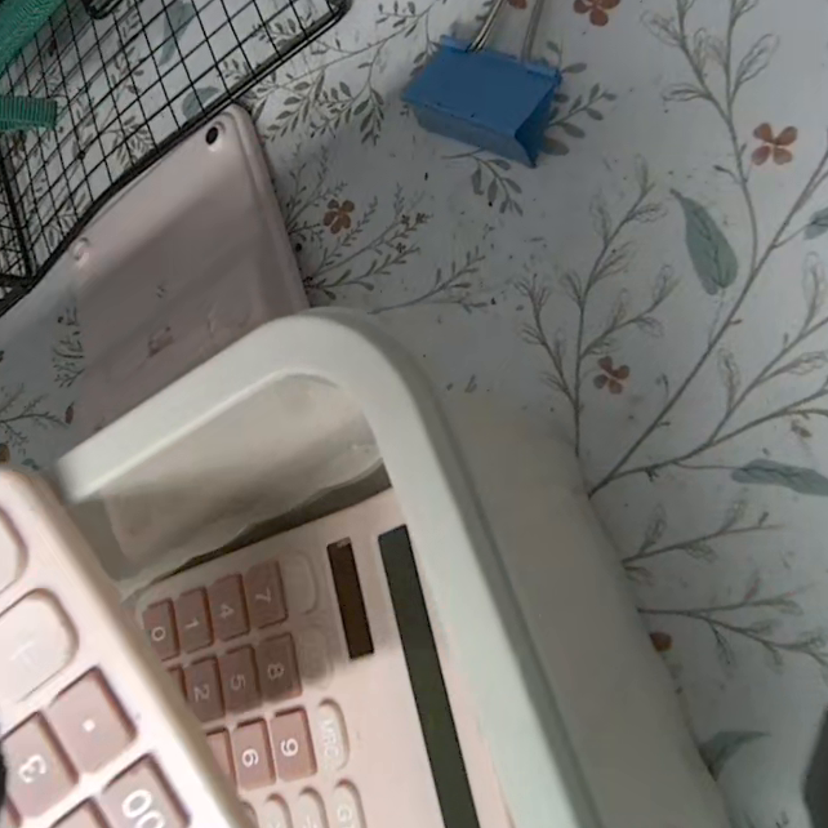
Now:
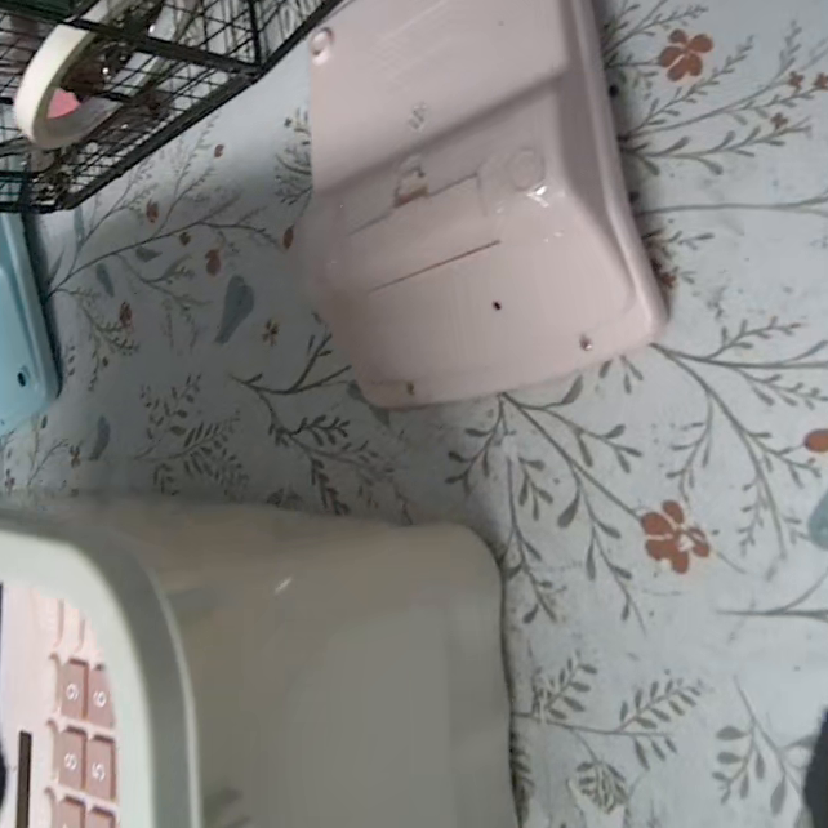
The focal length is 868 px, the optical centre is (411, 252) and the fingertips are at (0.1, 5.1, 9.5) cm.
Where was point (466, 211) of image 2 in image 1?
[202, 347]
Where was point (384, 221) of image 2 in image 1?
[143, 369]
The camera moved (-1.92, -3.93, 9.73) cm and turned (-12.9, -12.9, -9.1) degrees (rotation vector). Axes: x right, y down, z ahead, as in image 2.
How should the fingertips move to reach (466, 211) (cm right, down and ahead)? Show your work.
Same point in image 1: (202, 347)
Lens distortion: small, but non-square pixels can throw off triangulation
Depth by eye ≈ 25.5 cm
Right of the camera = (x - centre x) · depth / focal length = (466 - 411) · 25.5 / 868 = 1.6 cm
Down from the camera = (y - centre y) · depth / focal length = (211 - 252) · 25.5 / 868 = -1.2 cm
Offset = (right, down, depth) - fingertips = (1.6, -1.2, 25.5) - (0.1, 5.1, 9.5) = (1.5, -6.3, 16.0) cm
Between the fingers? no
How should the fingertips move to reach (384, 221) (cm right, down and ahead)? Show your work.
Same point in image 1: (143, 369)
Lens distortion: small, but non-square pixels can throw off triangulation
Depth by eye ≈ 28.1 cm
Right of the camera = (x - centre x) · depth / focal length = (384 - 411) · 28.1 / 868 = -0.9 cm
Down from the camera = (y - centre y) · depth / focal length = (221 - 252) · 28.1 / 868 = -1.0 cm
Offset = (right, down, depth) - fingertips = (-0.9, -1.0, 28.1) - (0.1, 5.1, 9.5) = (-1.0, -6.1, 18.6) cm
Between the fingers? no
